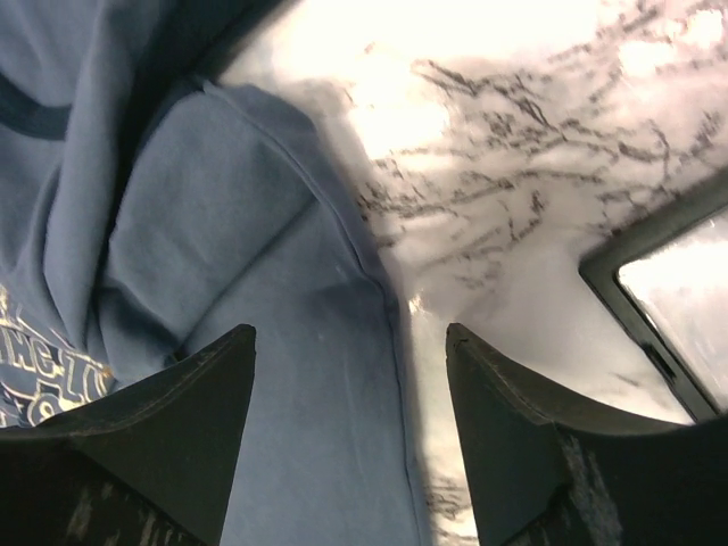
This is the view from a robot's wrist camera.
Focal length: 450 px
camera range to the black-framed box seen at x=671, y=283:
122 millimeters.
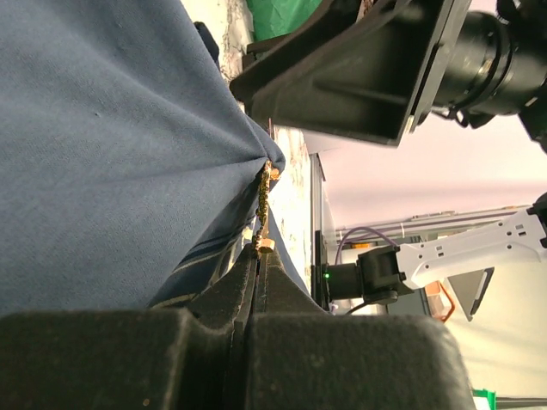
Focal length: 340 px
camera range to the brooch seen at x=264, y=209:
140 millimeters.
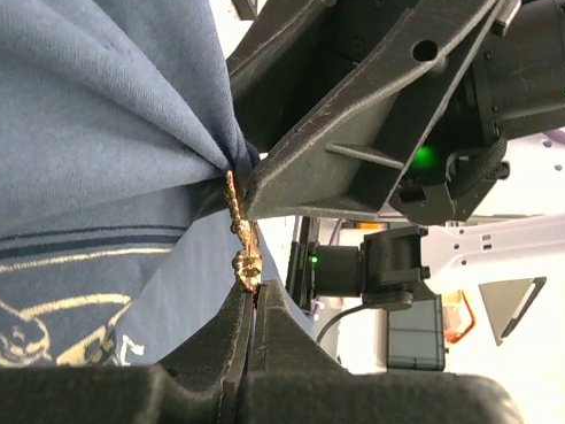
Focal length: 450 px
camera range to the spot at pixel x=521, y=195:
321 millimeters.
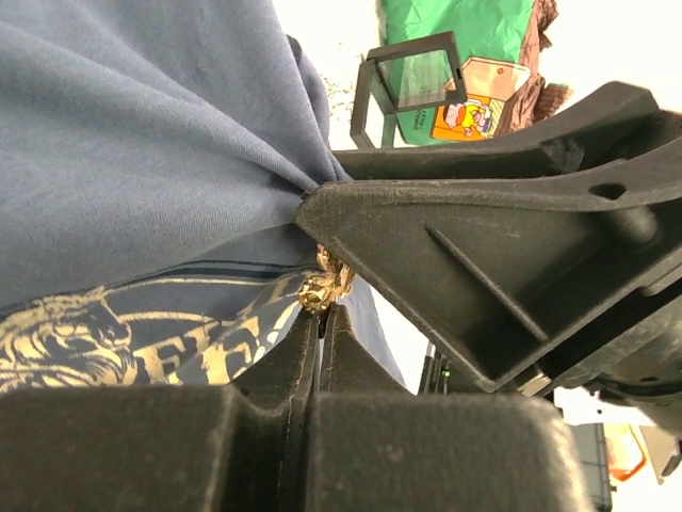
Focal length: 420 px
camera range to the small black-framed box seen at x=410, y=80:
371 millimeters.
